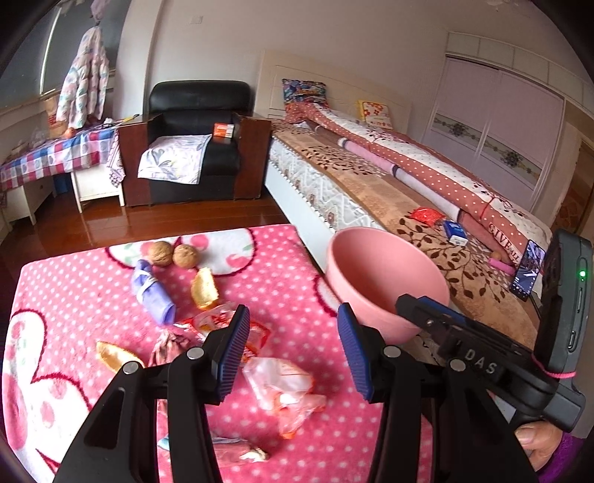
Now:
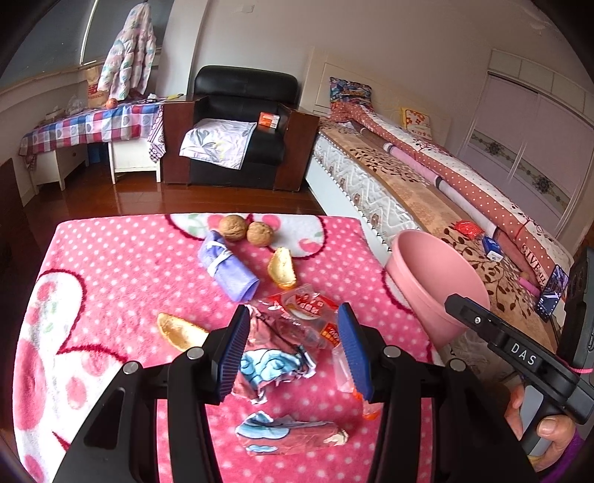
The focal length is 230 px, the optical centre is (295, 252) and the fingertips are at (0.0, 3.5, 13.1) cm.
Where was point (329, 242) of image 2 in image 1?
[259, 254]
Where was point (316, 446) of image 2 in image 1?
[233, 461]
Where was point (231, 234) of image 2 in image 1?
[158, 261]
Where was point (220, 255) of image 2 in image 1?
[145, 283]
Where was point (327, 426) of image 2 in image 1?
[239, 444]
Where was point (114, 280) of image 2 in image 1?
[67, 315]
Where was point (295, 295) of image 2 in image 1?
[211, 316]
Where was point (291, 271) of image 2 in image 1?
[214, 290]
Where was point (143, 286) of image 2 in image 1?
[88, 318]
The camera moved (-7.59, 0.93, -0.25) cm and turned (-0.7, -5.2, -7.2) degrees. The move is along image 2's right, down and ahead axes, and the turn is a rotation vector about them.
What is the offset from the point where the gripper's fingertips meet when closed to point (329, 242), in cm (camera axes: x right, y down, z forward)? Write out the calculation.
Same point in image 1: (259, 254)
Lens distortion: small
With the camera's turn undone = (259, 254) rotated by (0.7, 5.2, 7.2) degrees = (280, 248)
Shift in x = 280 − 329 = -49 px
Pixels from centre = 280 − 295 = -15 px
Depth = (focal length × move right − pixels from centre × move ahead) / shift = (230 × (-7.59) − (-15) × (-0.25)) / (-49) = (-1745.7 − 3.75) / (-49) = -1749.45 / (-49) = 35.7 cm
Right of the camera = (x − centre x) × depth / focal length = (329 − 295) × 35.7 / 230 = 5.3 cm
Down from the camera = (y − centre y) × depth / focal length = (242 − 252) × 35.7 / 230 = -1.6 cm
Offset = (right, down, depth) − fingertips = (5.3, -1.6, 35.7) − (0.0, 3.5, 13.1) = (5.3, -5.1, 22.6) cm
Is that point where the fingertips would close? no
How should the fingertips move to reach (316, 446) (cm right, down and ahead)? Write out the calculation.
Same point in image 1: (233, 461)
Lens distortion: too large to triangulate
Depth ≈ 13.1 cm
Right of the camera ≈ 1.6 cm
Down from the camera ≈ 15.1 cm
Offset = (right, down, depth) − fingertips = (1.6, 15.1, 13.1) − (0.0, 3.5, 13.1) = (1.6, 11.6, 0.0) cm
Is that point where the fingertips would close? no
